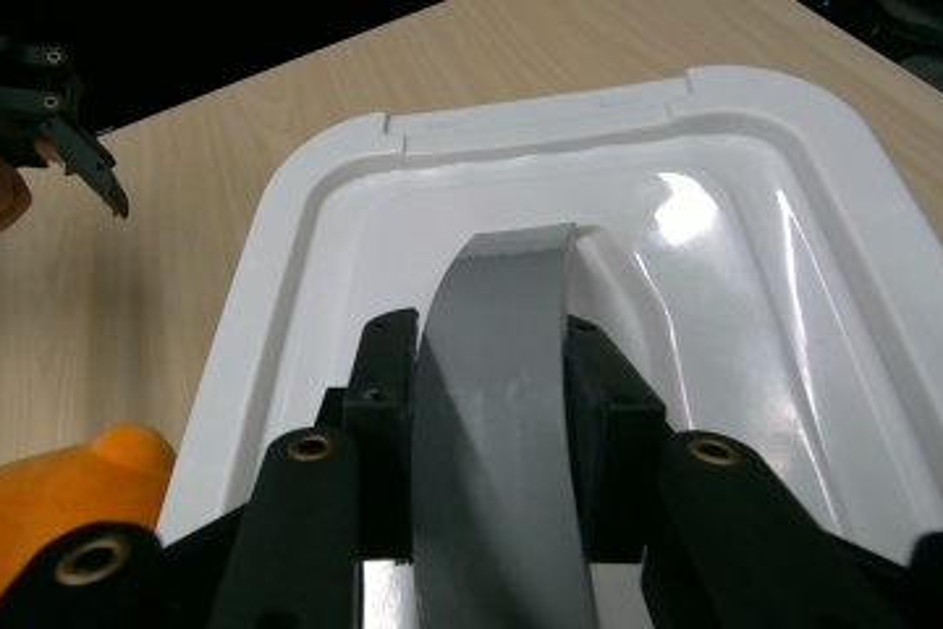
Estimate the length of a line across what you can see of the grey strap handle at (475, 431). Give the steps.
Actual size ≈ 2.0 cm
Opposite edges: (414, 435), (564, 426)
Apparent size = √((564 − 414)² + (435 − 426)²) = 150 px
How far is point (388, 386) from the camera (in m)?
0.078
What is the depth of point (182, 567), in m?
0.061
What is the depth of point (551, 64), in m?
0.395
